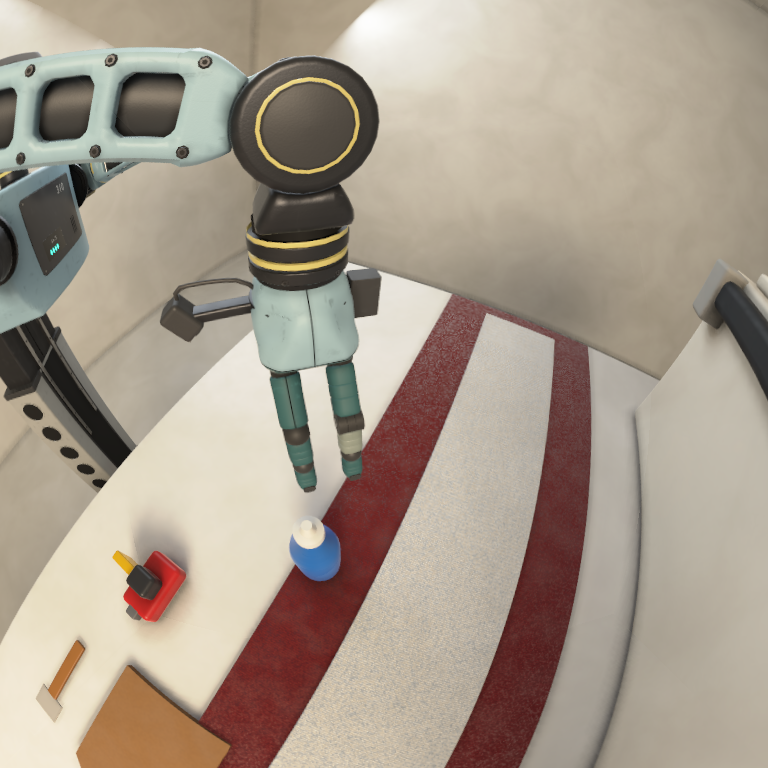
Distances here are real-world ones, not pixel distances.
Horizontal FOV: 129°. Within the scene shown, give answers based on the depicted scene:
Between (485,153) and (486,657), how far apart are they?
7.480 ft

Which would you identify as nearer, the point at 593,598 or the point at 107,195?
the point at 593,598

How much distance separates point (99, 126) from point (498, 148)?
7.166 feet

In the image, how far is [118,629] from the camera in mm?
327

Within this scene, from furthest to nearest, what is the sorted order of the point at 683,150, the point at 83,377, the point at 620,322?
1. the point at 620,322
2. the point at 683,150
3. the point at 83,377

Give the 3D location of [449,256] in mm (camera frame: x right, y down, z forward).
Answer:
(466, -908, 2275)

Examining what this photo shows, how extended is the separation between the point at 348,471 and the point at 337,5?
2712mm

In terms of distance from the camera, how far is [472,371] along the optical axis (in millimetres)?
778

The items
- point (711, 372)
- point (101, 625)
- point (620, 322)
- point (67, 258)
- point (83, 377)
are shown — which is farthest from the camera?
point (620, 322)

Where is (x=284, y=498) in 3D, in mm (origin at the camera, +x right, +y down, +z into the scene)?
(-171, 197, 544)

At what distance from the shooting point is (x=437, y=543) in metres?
0.502

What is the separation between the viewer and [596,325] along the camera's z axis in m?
2.094

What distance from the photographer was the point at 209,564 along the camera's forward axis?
44.4cm

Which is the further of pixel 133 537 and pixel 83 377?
pixel 83 377

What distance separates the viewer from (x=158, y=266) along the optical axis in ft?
6.307

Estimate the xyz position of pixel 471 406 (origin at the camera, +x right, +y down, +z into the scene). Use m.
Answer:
(0.186, 0.048, 0.705)

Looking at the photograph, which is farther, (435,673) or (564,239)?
(564,239)

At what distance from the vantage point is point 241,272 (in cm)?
243.6

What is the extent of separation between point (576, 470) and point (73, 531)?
3.359 feet

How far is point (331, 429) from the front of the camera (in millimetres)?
651

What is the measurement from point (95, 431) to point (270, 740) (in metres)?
0.846

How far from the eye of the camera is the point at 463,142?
1682mm

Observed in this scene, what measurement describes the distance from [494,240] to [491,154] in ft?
1.927
